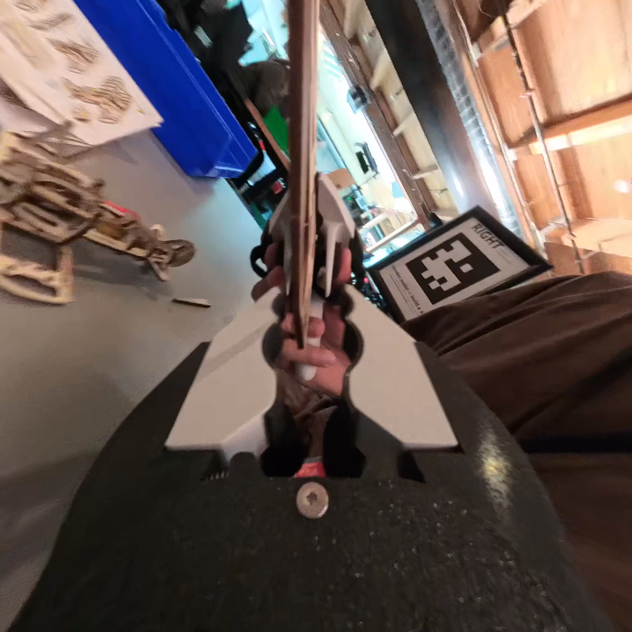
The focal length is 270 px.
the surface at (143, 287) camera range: 0.24 meters
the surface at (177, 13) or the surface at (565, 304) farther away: the surface at (177, 13)
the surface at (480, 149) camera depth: 3.22 meters
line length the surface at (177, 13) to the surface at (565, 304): 3.36 meters
